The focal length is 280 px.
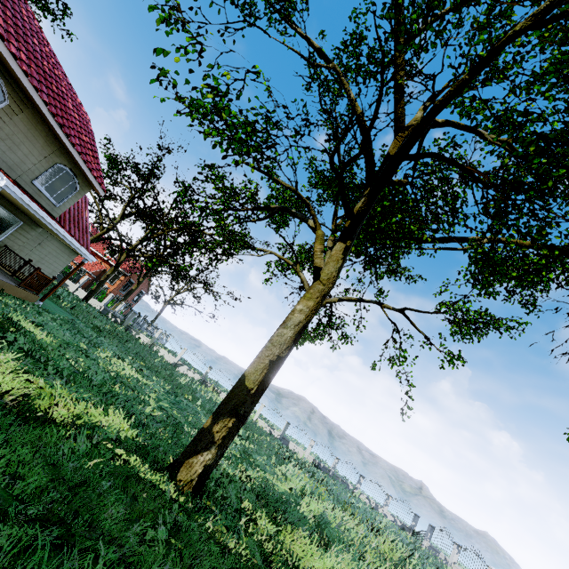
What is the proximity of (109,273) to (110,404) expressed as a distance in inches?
1010

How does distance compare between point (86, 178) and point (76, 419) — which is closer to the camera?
point (76, 419)

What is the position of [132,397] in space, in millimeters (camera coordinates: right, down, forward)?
(-4715, 3505, 8797)

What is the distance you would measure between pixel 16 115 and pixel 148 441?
12786mm

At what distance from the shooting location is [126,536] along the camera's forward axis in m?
3.40

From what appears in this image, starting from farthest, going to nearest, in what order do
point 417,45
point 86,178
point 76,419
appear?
point 86,178 > point 417,45 > point 76,419

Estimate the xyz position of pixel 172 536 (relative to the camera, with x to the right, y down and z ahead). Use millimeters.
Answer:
(-1626, 3644, 4113)

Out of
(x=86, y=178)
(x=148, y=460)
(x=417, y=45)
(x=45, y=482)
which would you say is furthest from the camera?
(x=86, y=178)

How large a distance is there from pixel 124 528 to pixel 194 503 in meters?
2.22

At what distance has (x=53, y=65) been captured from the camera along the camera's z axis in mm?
13062

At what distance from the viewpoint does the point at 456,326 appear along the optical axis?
2617cm

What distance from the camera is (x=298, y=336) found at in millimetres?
7672

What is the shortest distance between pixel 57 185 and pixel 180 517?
1570 cm

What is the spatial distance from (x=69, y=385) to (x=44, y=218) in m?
7.64

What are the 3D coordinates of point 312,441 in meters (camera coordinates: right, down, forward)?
(2.81, 15.73, 28.52)

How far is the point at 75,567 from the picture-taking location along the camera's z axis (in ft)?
9.01

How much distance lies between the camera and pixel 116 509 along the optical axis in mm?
3596

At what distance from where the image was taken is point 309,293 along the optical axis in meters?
8.19

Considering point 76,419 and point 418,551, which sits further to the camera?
point 418,551

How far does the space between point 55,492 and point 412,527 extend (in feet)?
116

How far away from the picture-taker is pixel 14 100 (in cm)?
1034

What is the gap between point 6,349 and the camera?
599 centimetres
